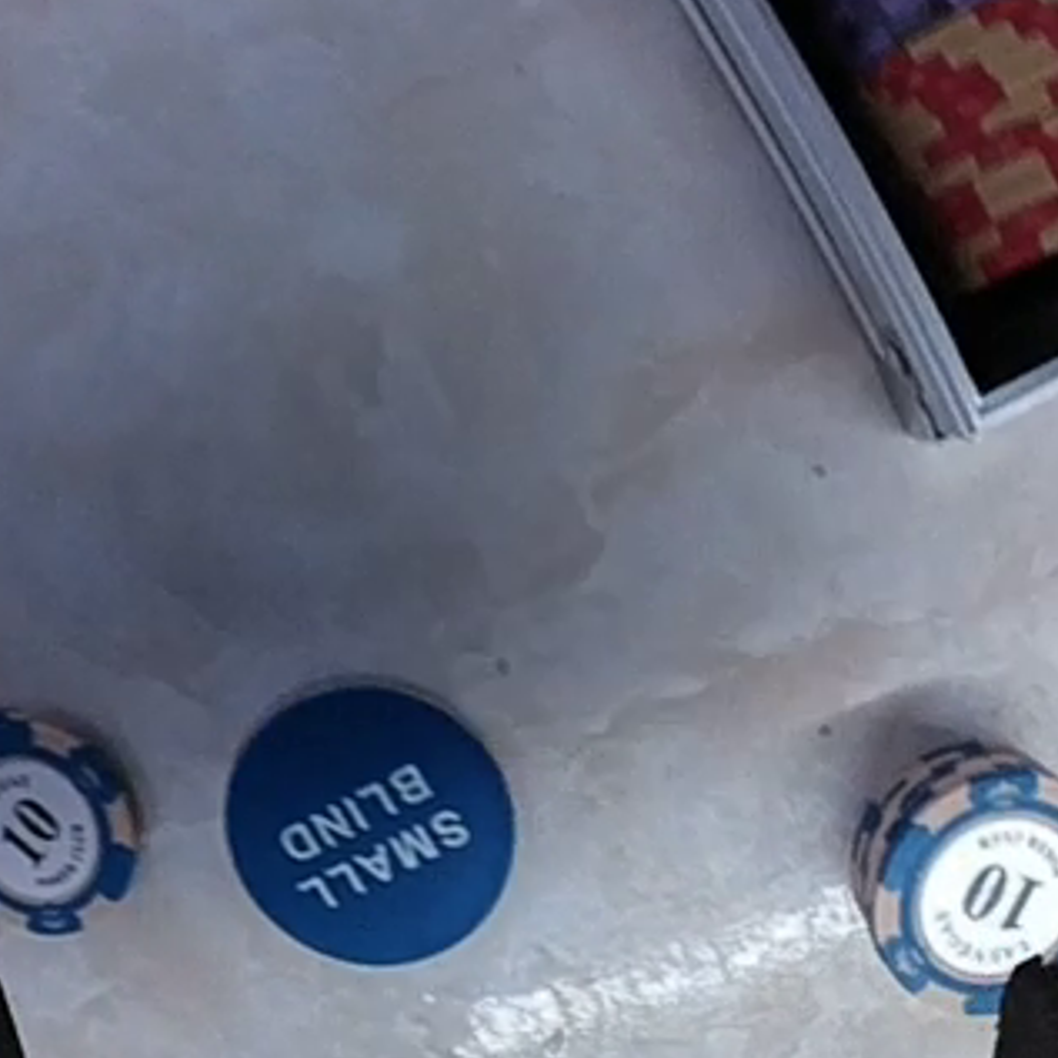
For the blue chip located at (28, 806) to end up at the blue round button located at (368, 806), does it shift right or left?
right
Is the blue round button located at (368, 806) less than 20 mm in width?
no
